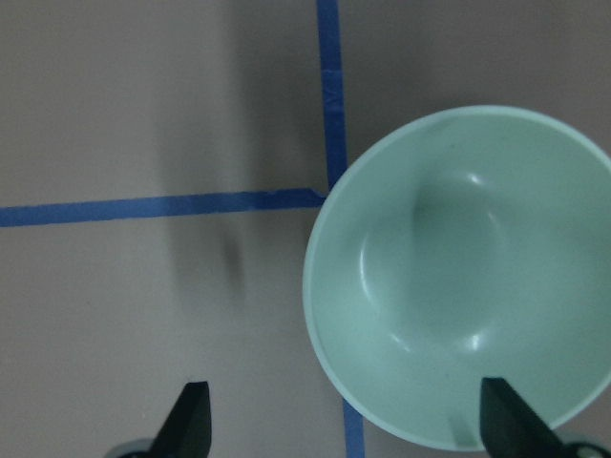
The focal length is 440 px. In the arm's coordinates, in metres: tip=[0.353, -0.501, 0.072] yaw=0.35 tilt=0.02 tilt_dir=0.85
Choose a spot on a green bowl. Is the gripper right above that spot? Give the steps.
Green bowl: pixel (459, 253)
Going straight down, the gripper lands at: (340, 377)
Error right in the picture ≈ 0.064 m
Error up in the picture ≈ 0.038 m
Picture right, in the arm's axes = (cos(yaw), sin(yaw)) = (cos(0.35), sin(0.35)) = (0.939, 0.343)
Picture up, in the arm's axes = (-sin(yaw), cos(yaw)) = (-0.343, 0.939)
Move = error right × picture right + error up × picture up = 0.064 × (0.939, 0.343) + 0.038 × (-0.343, 0.939) = (0.047, 0.058) m
Target = tip + move = (0.353, -0.501) + (0.047, 0.058) = (0.400, -0.443) m
Length of the move = √(0.047² + 0.058²) = 0.075 m
Lined up (within 0.02 m)? 0.075 ≥ 0.02, so no
